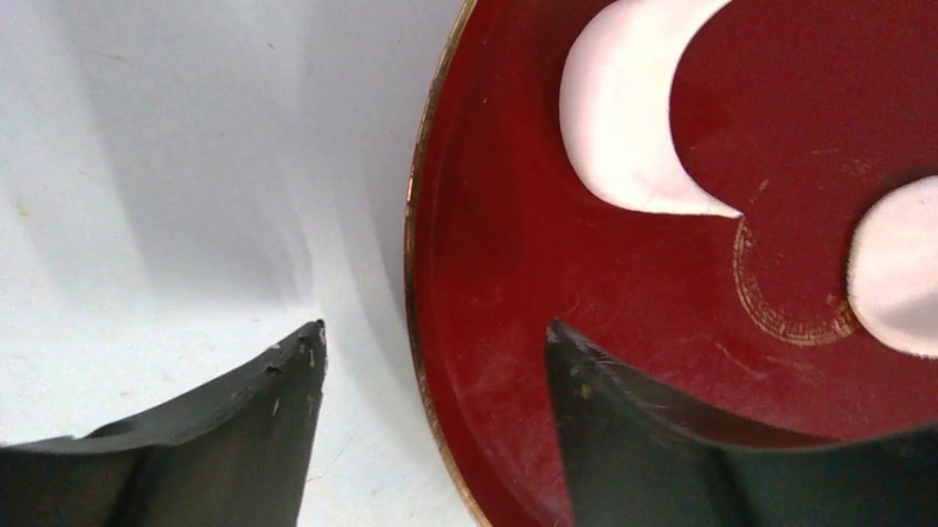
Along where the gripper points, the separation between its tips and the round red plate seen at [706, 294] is 2.6 cm.
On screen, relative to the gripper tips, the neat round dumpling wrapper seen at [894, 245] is higher.
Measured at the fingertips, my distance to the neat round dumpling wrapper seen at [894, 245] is 17.0 cm.
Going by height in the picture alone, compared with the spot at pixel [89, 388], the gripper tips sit higher.
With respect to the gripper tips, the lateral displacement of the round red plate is 9.5 cm right.
